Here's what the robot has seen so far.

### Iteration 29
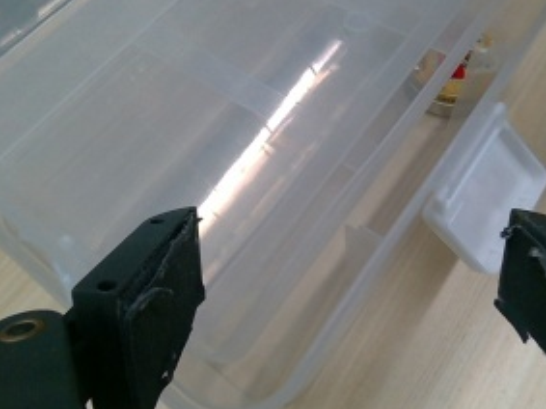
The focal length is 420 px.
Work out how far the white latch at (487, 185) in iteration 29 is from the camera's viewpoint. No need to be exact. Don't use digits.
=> two hundred one millimetres
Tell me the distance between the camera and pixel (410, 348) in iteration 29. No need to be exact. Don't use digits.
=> two hundred forty-two millimetres

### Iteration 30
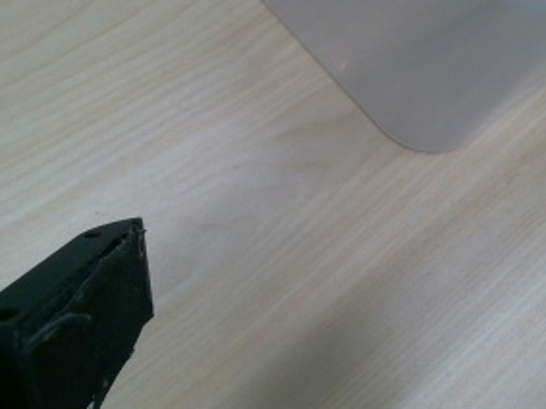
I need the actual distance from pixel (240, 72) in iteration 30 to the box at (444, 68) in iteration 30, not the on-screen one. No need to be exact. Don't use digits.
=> ninety-nine millimetres
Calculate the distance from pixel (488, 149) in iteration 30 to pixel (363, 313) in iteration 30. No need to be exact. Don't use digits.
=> ninety-six millimetres
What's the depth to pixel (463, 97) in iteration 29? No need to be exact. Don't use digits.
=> three hundred sixteen millimetres
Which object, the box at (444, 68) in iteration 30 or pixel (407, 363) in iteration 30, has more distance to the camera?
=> the box at (444, 68) in iteration 30
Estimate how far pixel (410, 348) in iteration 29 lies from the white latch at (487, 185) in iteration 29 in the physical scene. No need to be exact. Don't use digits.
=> one hundred seven millimetres
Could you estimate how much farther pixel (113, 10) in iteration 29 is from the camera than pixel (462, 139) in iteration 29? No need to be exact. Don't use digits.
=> one hundred fifty-one millimetres
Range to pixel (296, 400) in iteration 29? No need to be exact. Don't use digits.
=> two hundred forty-one millimetres
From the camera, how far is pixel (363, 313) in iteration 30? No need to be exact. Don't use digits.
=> one hundred sixty-one millimetres
